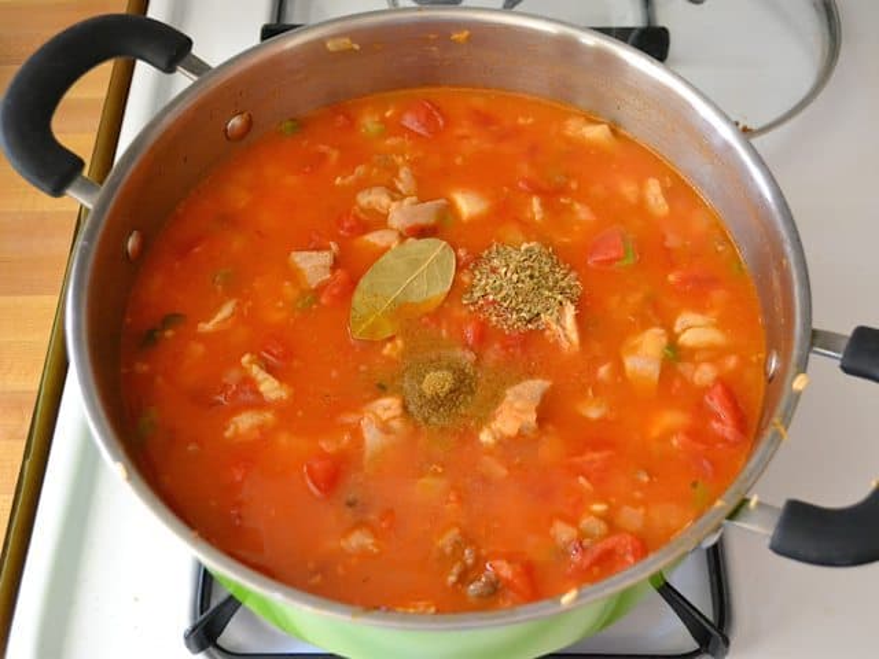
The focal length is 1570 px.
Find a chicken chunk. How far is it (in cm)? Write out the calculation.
Position in the image: (515, 412)
Endpoints: (486, 445), (544, 380)
Size in the image = √((544 − 486)² + (445 − 380)²) = 87 px
Real size ≈ 3.7 cm
Distance from the camera = focal length × real size / size in the image = 1570 × 3.7 / 87 = 66.8 cm
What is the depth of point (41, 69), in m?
0.651
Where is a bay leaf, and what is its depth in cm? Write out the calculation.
Position in the image: (401, 287)
Endpoints: (352, 331), (449, 246)
Size in the image = √((449 − 352)² + (331 − 246)²) = 129 px
Real size ≈ 5.8 cm
Distance from the camera = focal length × real size / size in the image = 1570 × 5.8 / 129 = 70.6 cm
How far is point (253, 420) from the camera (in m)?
0.671
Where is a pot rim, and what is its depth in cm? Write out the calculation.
Position in the image: (394, 617)
Endpoints: (70, 342), (806, 315)
Size in the image = √((806 − 70)² + (342 − 315)²) = 736 px
Real size ≈ 28.8 cm
Distance from the camera = focal length × real size / size in the image = 1570 × 28.8 / 736 = 61.4 cm
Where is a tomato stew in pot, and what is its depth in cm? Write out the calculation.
Position in the image: (441, 352)
Endpoints: (122, 363), (760, 341)
Size in the image = √((760 − 122)² + (363 − 341)²) = 638 px
Real size ≈ 28.2 cm
Distance from the camera = focal length × real size / size in the image = 1570 × 28.2 / 638 = 69.4 cm
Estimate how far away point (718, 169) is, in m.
0.717
